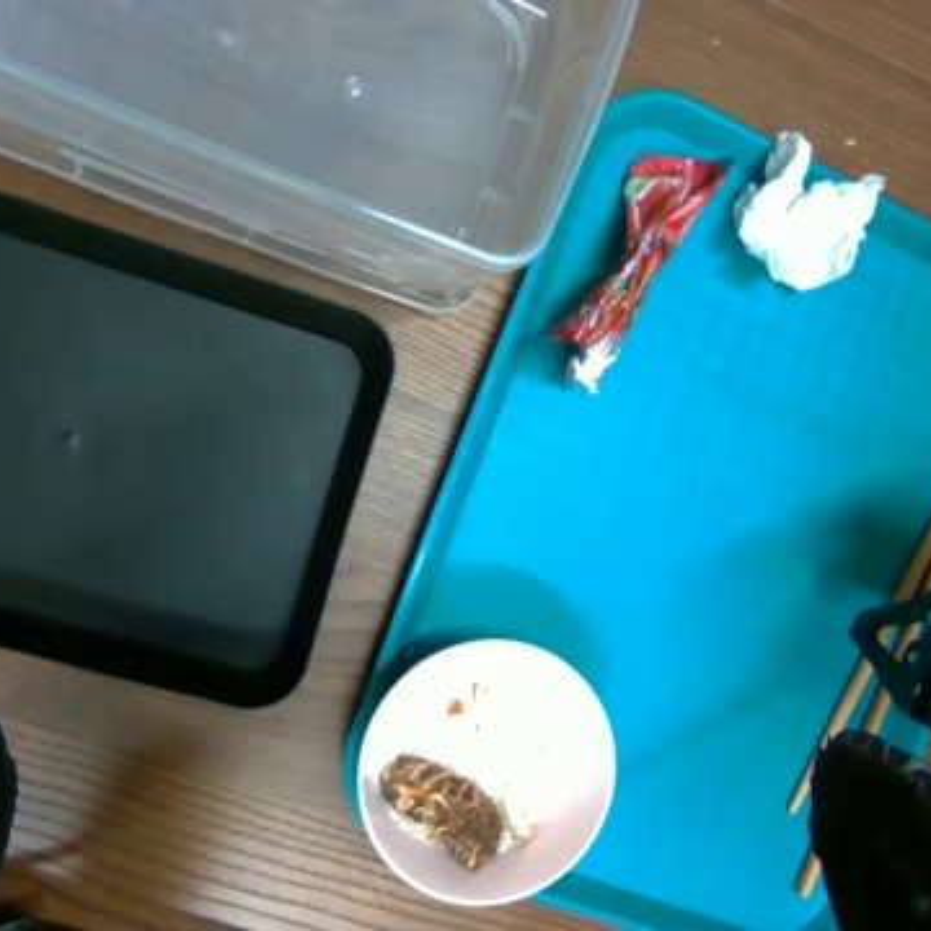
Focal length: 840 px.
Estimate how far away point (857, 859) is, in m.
0.09
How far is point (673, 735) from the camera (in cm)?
44.4
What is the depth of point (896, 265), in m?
0.47
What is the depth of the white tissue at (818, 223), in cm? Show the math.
Physical size ≈ 6.5 cm
Opposite edges: (751, 187), (858, 244)
Size in pixels = √((858 − 751)² + (244 − 187)²) = 121 px
Distance = focal length × physical size ÷ size in pixels = 840 × 6.5 ÷ 121 = 45.1 cm
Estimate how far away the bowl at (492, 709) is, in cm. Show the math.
Physical size ≈ 12.4 cm
Opposite edges: (391, 867), (580, 679)
Size in pixels = √((580 − 391)² + (867 − 679)²) = 267 px
Distance = focal length × physical size ÷ size in pixels = 840 × 12.4 ÷ 267 = 39.0 cm
